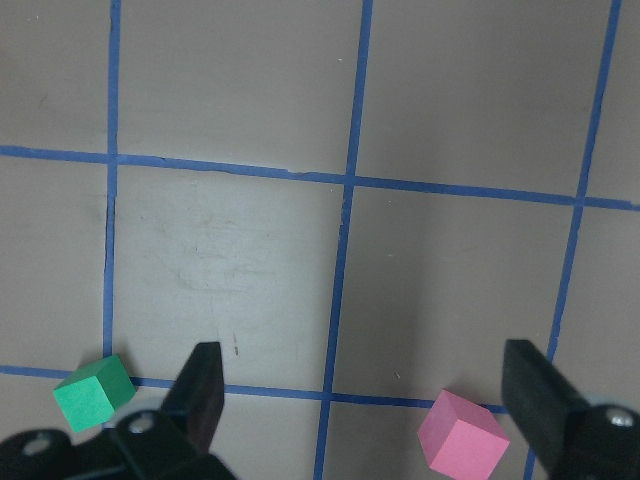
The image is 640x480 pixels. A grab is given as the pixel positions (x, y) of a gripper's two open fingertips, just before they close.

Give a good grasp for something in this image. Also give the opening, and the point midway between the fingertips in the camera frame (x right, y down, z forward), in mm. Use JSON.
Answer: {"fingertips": [[79, 354], [119, 419]], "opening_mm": 80, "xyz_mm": [-235, 153, 480]}

